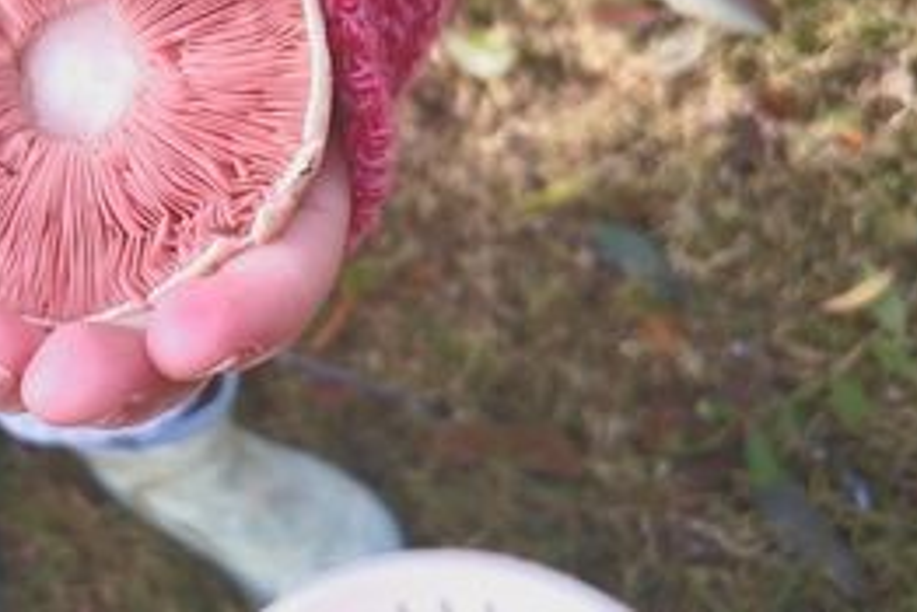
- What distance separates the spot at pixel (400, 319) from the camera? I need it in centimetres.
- Around 120.7 cm.
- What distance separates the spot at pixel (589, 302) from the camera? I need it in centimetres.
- Around 119.6 cm.
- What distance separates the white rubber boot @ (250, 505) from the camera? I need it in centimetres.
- Around 112.5 cm.
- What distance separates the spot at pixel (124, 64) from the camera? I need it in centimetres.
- Around 70.0 cm.
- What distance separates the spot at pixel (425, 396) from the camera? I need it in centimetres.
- Around 119.5 cm.
